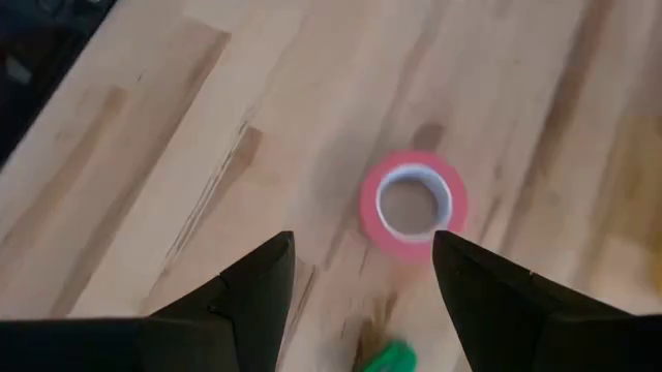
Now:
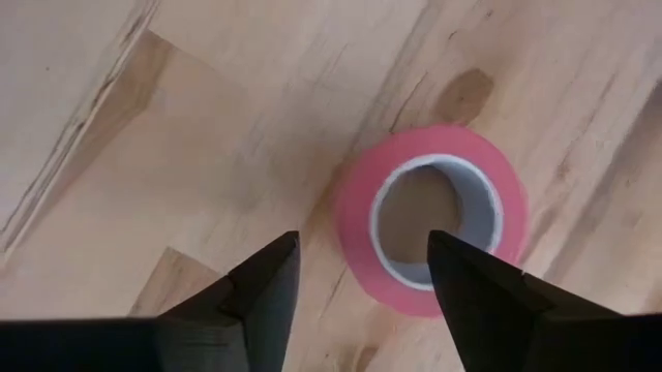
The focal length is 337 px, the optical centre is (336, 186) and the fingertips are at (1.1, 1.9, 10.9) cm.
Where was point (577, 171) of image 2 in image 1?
[508, 172]
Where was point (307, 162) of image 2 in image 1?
[340, 184]
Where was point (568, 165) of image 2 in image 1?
[501, 170]
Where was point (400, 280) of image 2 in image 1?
[405, 241]
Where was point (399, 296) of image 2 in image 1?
[406, 252]
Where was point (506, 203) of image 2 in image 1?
[453, 190]
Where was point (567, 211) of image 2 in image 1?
[507, 198]
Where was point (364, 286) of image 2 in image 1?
[382, 253]
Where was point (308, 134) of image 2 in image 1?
[339, 167]
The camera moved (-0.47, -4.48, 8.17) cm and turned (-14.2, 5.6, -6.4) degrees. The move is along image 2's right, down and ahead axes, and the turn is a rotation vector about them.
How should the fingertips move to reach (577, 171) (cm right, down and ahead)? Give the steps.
Same point in image 1: (508, 172)
Lens distortion: small
With the camera's turn undone = (508, 172) rotated by (14.2, -5.6, 6.4) degrees = (478, 106)
Shift in x = 478 - 577 = -99 px
Pixels from centre = 478 - 336 = 142 px
Depth = (focal length · move right - pixels from centre · move ahead) / shift = (337 · (-0.47) - 142 · 8.17) / (-99) = (-158.39 - 1160.14) / (-99) = -1318.53 / (-99) = 13.3 cm
Right of the camera = (x - centre x) · depth / focal length = (577 - 336) · 13.3 / 337 = 9.5 cm
Down from the camera = (y - centre y) · depth / focal length = (171 - 186) · 13.3 / 337 = -0.6 cm
From the fingertips = (right, down, depth) - fingertips = (9.5, -0.6, 13.3) - (1.1, 1.9, 10.9) = (8.4, -2.5, 2.4) cm
Between the fingers? no
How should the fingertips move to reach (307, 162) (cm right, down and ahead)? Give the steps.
Same point in image 1: (340, 184)
Lens distortion: small
With the camera's turn undone = (340, 184) rotated by (14.2, -5.6, 6.4) degrees = (311, 97)
Shift in y = 97 - 162 = -65 px
Pixels from centre = 97 - 186 = -89 px
Depth = (focal length · move down - pixels from centre · move ahead) / shift = (337 · (-4.48) - (-89) · 8.17) / (-65) = (-1509.76 - (-727.13)) / (-65) = -782.63 / (-65) = 12.0 cm
Right of the camera = (x - centre x) · depth / focal length = (307 - 336) · 12.0 / 337 = -1.0 cm
Down from the camera = (y - centre y) · depth / focal length = (162 - 186) · 12.0 / 337 = -0.9 cm
From the fingertips = (right, down, depth) - fingertips = (-1.0, -0.9, 12.0) - (1.1, 1.9, 10.9) = (-2.1, -2.8, 1.1) cm
Between the fingers? no
